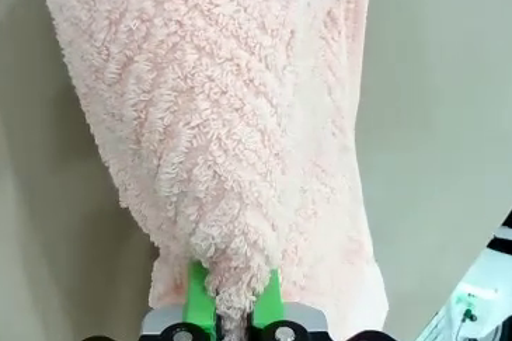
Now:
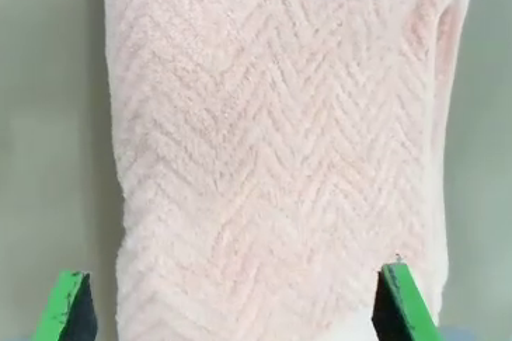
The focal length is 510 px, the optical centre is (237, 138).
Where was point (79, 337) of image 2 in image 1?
on the gripper
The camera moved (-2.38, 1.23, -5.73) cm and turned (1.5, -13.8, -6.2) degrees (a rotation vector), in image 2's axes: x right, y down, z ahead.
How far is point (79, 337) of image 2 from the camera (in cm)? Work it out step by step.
In image 1: it moves with the camera, so can't triangulate
Depth by eye: about 12.8 cm
